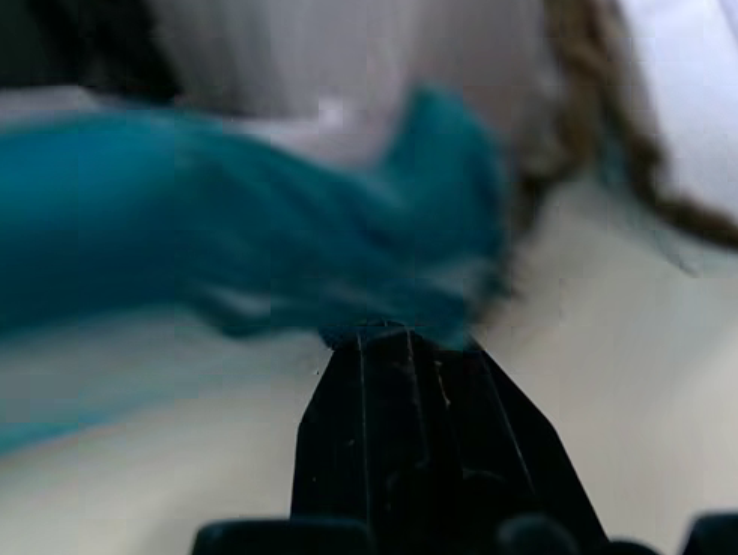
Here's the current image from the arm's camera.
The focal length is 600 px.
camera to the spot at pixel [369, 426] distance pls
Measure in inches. 2.6
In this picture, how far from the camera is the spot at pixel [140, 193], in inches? 3.2
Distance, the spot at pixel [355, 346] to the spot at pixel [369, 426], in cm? 1.3
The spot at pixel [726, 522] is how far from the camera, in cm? 5.7
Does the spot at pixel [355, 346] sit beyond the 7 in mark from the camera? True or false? False.
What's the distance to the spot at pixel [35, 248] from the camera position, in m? 0.075
